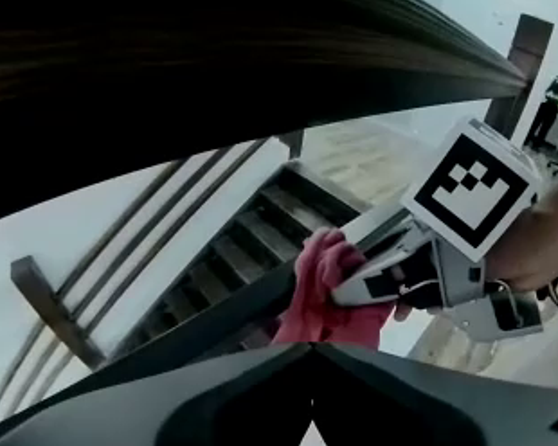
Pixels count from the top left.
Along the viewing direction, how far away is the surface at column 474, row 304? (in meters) about 0.18 m
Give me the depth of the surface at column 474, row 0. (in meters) about 1.99 m
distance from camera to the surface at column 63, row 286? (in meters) about 1.64 m
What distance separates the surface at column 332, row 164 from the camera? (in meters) about 2.40 m
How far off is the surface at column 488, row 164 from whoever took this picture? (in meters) about 0.14 m
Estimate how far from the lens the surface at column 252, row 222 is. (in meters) about 2.16 m
